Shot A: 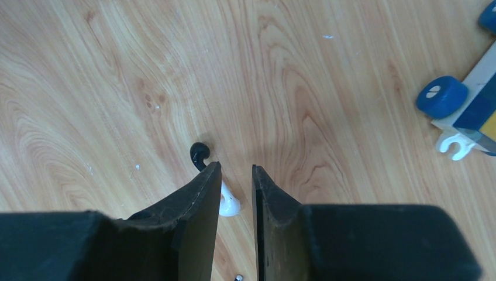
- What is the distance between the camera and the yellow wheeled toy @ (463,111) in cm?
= 15.4
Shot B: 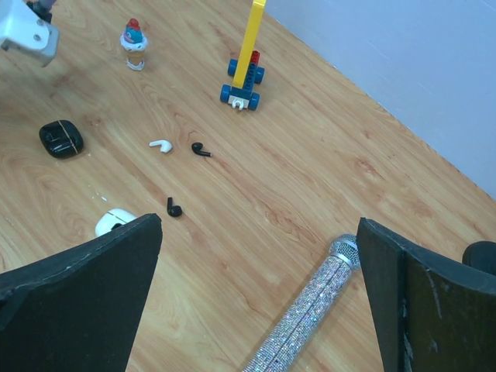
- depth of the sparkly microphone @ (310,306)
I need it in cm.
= 38.8
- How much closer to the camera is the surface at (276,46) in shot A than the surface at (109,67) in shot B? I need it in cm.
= 36.2
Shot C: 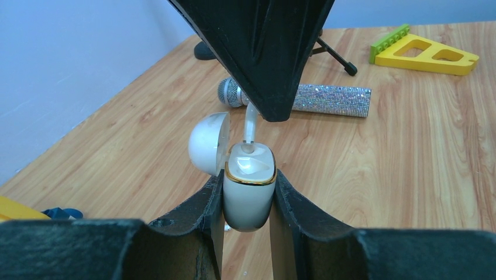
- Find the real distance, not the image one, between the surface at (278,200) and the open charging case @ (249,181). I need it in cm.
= 1.4
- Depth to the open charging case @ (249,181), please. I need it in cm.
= 10.0
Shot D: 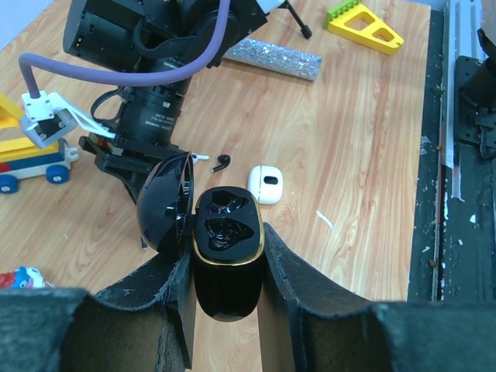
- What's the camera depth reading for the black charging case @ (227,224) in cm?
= 11.3
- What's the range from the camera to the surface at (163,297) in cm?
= 7.0
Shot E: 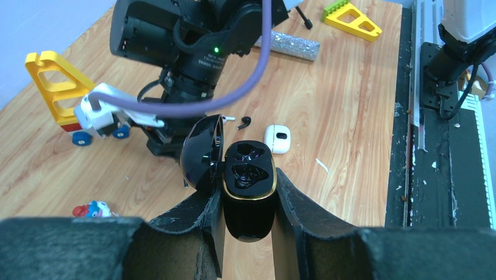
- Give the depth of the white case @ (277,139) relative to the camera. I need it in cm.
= 42.8
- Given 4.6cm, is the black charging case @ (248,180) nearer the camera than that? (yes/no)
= no
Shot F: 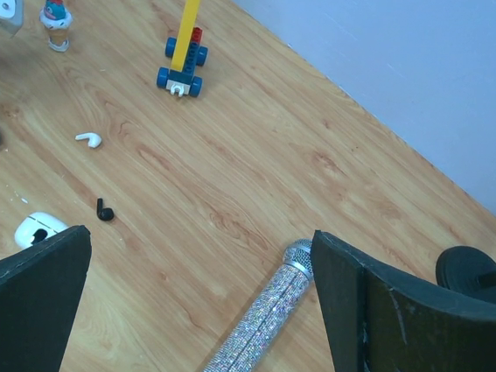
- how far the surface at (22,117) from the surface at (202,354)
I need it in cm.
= 35.3
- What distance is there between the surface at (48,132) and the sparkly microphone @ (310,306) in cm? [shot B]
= 39.4
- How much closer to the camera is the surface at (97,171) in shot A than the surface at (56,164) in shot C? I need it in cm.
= 22.4
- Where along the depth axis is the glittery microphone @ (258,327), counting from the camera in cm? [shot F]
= 38.4
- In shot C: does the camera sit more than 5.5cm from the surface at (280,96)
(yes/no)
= yes
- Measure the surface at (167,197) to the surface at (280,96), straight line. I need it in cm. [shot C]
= 25.4
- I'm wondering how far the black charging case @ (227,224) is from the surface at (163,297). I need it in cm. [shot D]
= 4.5
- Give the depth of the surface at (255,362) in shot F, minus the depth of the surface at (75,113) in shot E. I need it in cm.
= 10.9
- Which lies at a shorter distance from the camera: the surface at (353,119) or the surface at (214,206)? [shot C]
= surface at (214,206)
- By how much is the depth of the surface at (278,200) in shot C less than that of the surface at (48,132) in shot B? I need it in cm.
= 34.3
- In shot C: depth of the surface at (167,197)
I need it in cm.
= 32.2
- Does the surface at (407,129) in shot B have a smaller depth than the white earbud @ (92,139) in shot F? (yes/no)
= no
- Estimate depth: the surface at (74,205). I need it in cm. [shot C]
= 34.7
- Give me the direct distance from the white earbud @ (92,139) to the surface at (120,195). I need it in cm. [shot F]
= 8.0
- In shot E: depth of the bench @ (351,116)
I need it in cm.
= 48.6
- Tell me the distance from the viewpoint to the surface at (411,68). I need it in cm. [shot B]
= 55.0
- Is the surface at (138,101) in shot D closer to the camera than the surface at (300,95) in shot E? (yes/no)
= yes
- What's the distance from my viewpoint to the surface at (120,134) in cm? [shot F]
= 47.6
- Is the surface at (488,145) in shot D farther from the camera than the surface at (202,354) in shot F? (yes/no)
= yes
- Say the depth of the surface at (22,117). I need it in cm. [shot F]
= 44.2
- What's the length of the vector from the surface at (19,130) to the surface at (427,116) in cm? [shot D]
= 63.0
